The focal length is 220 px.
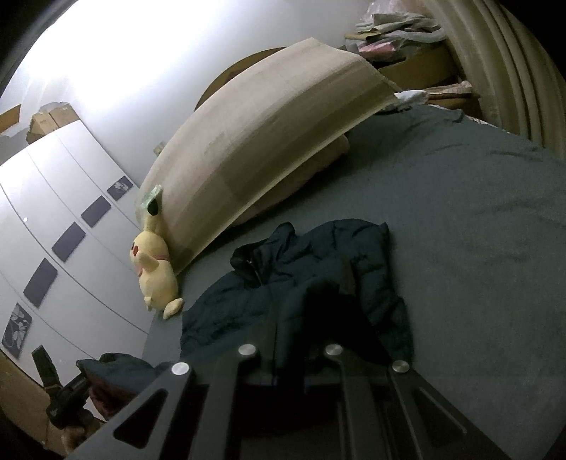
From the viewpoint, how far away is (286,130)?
554mm

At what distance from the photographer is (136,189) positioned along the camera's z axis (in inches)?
63.97

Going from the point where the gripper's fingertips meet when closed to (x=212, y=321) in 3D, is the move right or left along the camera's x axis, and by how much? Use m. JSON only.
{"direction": "left", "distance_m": 0.156}

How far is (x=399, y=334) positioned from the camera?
23.1 centimetres

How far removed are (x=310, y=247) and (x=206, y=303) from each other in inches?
11.91

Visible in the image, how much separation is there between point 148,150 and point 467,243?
2.115 meters

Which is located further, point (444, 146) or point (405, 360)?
point (444, 146)

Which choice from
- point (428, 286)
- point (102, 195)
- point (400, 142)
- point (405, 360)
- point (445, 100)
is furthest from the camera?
point (102, 195)

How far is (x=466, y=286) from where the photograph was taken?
8.63 inches

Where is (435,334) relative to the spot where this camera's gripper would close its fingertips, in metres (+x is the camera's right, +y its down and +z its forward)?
(0.182, 0.069, 0.082)

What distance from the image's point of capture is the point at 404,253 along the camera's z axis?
1.046 feet

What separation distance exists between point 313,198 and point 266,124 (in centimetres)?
25.4

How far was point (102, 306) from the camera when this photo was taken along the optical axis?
104.0cm

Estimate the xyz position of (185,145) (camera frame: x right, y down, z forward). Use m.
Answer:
(-0.389, -0.399, 0.719)

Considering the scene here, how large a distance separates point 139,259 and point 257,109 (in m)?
0.627

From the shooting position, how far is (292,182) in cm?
69.0

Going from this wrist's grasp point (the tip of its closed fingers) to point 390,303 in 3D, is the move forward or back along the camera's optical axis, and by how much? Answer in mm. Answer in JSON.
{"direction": "forward", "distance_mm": 126}

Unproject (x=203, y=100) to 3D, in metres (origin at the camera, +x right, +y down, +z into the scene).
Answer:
(-0.593, -1.064, 1.242)

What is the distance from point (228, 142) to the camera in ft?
1.992

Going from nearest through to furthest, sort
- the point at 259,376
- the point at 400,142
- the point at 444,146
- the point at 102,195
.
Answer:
the point at 259,376 → the point at 444,146 → the point at 400,142 → the point at 102,195

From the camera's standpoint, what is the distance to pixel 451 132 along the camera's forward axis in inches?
17.08

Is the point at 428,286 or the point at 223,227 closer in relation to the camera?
the point at 428,286

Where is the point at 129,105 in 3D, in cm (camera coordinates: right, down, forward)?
(-136.0, -124.2, 123.6)

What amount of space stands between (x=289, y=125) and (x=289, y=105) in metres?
0.062

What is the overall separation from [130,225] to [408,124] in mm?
1930

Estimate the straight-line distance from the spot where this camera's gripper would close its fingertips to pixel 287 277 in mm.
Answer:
286
